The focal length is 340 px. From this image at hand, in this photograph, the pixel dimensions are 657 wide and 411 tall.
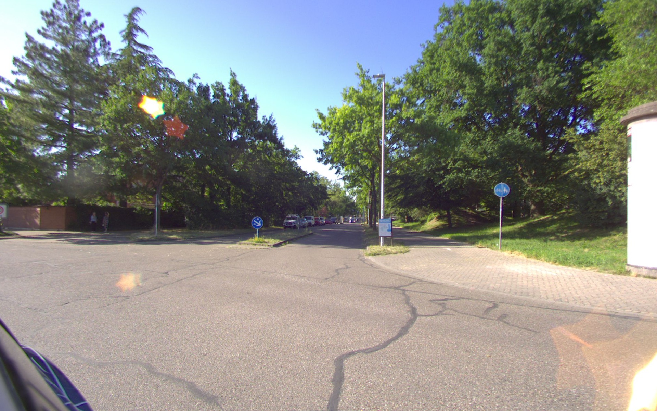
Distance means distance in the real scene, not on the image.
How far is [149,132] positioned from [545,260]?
22660mm

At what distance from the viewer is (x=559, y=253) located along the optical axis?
1150 cm

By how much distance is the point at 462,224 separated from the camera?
3672cm

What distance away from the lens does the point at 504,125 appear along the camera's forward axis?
24.7 metres

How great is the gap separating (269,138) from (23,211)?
856 inches

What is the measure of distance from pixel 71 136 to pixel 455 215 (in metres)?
37.8

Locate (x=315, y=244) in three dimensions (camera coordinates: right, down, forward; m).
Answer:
(-0.46, 2.28, 19.87)

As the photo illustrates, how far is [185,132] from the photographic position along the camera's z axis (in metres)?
24.0

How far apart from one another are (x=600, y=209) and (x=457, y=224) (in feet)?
64.3

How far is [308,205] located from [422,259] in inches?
2158

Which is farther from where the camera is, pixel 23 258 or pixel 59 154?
pixel 59 154

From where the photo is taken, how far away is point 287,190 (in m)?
49.6

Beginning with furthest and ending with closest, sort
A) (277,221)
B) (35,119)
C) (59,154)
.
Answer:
(277,221) → (59,154) → (35,119)

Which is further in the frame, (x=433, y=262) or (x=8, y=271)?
(x=433, y=262)

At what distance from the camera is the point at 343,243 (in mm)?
21847

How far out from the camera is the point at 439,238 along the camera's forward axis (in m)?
25.2

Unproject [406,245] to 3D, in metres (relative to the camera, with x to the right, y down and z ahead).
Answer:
(4.70, 2.24, 19.28)

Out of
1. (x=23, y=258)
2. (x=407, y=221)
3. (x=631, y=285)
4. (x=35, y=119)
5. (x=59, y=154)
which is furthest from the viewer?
(x=407, y=221)

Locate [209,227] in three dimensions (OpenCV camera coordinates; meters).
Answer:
(-10.19, 2.00, 30.44)

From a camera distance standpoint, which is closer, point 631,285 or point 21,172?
point 631,285

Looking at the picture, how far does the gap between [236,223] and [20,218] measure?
1799cm

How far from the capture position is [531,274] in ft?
30.1

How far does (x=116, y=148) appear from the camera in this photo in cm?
2239
